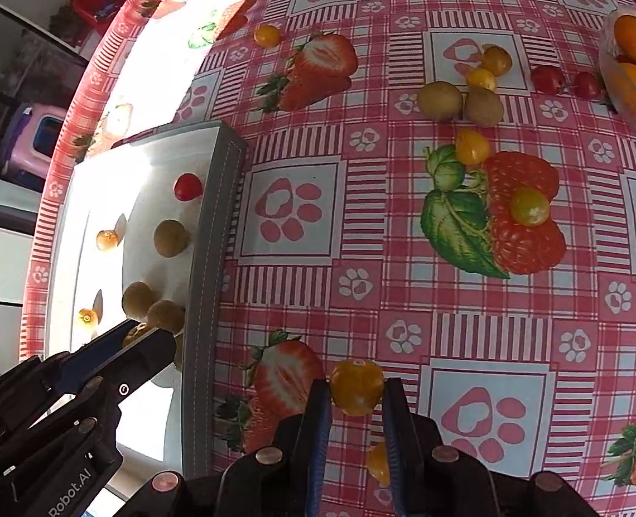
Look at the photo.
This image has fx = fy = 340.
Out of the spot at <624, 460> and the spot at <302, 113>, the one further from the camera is the spot at <302, 113>.
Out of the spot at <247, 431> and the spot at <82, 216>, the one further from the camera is the spot at <82, 216>.
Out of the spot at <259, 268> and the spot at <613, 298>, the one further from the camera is the spot at <259, 268>.
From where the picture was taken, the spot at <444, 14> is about 217 mm away.
